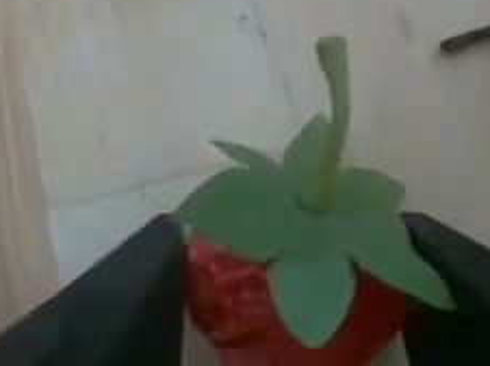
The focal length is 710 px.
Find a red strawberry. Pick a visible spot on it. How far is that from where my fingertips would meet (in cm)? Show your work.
Where the fingertips would meet: pixel (301, 244), depth: about 11.0 cm
Red strawberry: pixel (302, 252), depth: about 8.9 cm
Ahead = object depth - fingertip depth = 8.9 - 11.0 = -2.1 cm
Right of the fingertips: about -0.2 cm
Down from the fingertips: about -0.3 cm
Distance = sqrt(ahead^2 + right^2 + down^2) = sqrt((-2.1)^2 + (-0.2)^2 + (-0.3)^2) = 2.1 cm
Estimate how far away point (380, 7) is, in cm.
12.4
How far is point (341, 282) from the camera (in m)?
0.086
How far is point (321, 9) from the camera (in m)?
0.125
